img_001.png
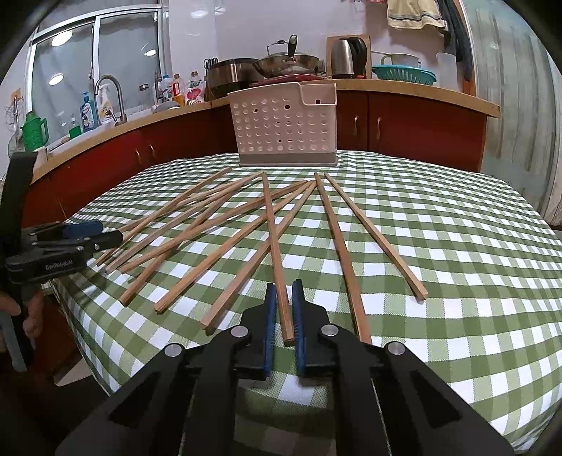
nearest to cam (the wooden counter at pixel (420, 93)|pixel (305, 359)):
pixel (305, 359)
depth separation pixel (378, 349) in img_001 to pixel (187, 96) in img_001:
0.941 metres
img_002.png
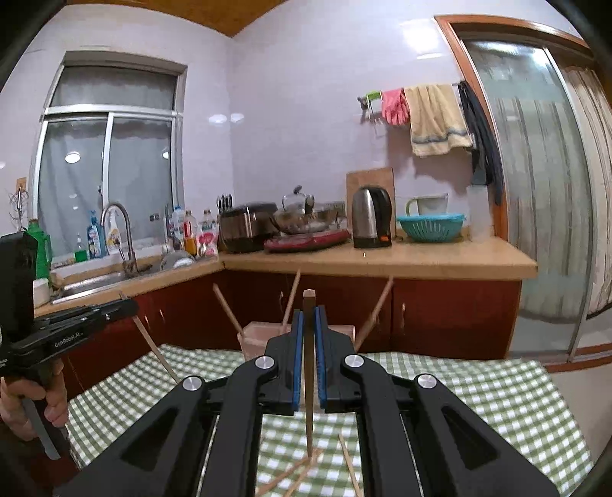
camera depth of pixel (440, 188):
0.950 metres
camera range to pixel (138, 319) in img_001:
0.119 metres
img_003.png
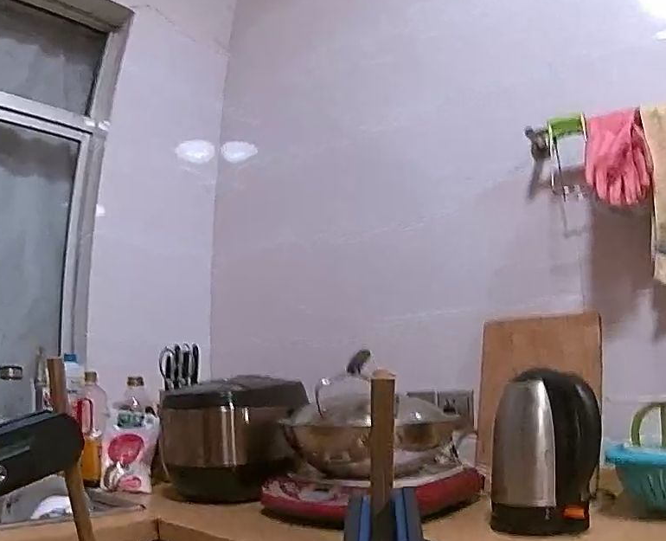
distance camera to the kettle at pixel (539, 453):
0.649 metres
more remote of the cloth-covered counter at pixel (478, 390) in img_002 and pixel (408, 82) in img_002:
pixel (408, 82) in img_002
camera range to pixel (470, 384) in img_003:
1.112 metres
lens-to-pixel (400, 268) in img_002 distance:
0.574 metres
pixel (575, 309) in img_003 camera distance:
0.999 metres
